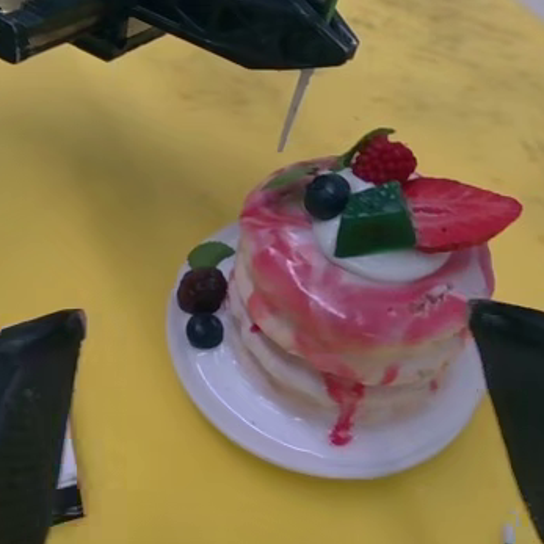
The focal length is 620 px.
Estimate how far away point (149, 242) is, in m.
0.28
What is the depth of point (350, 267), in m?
0.18
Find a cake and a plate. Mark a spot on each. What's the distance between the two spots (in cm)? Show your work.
Cake: pixel (361, 256), depth ≈ 18.1 cm
Plate: pixel (235, 397), depth ≈ 21.6 cm
Gap across the image ≈ 6.1 cm
Depth gap = 21.6 - 18.1 = 3.5 cm
Total distance = √(gap across the image² + depth gap²) = √(6.1² + 3.5²) = 7.0 cm
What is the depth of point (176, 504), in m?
0.20
